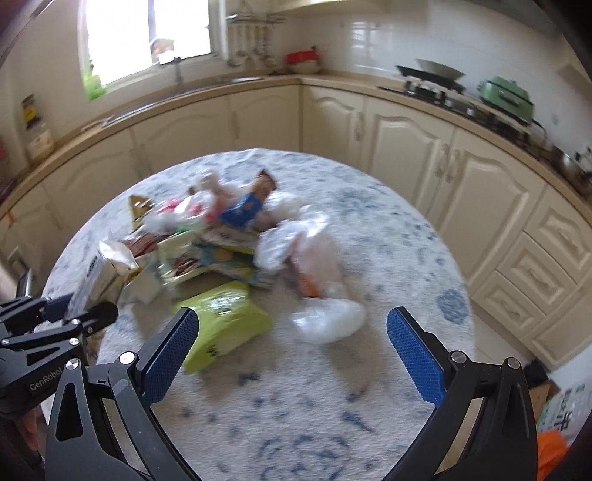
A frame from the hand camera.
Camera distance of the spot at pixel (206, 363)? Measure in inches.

5.4 inches

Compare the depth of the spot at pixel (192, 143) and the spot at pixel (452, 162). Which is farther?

the spot at pixel (192, 143)

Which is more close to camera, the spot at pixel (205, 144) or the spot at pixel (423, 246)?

the spot at pixel (423, 246)

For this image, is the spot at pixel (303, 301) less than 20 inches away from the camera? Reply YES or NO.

YES

